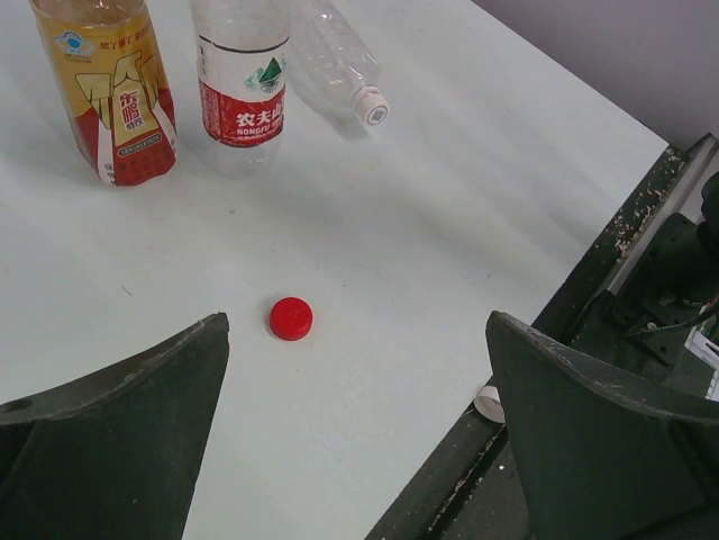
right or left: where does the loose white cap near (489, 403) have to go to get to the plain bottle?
Left.
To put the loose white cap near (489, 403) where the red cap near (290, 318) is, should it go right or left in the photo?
Left.
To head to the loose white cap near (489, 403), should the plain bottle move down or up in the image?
Down.
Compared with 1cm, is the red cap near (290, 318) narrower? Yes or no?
No.
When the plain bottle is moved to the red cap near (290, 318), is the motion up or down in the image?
Down.
